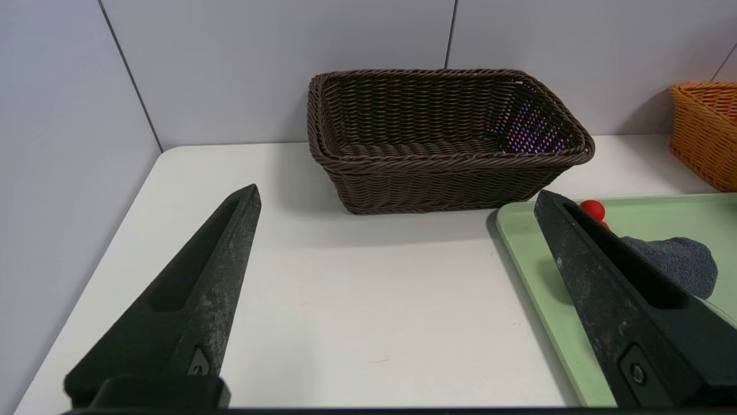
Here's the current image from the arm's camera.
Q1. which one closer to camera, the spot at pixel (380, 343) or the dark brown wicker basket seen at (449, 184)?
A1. The spot at pixel (380, 343) is closest.

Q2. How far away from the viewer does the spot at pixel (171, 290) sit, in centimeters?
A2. About 8 cm from the camera.

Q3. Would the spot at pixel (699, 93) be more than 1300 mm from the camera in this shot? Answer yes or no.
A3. no

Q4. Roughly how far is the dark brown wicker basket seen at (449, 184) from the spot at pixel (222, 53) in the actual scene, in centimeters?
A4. The distance is about 32 cm.

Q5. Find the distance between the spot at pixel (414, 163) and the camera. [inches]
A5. 14 in, roughly.

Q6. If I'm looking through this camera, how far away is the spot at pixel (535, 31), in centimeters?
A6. I'd say 47 cm.

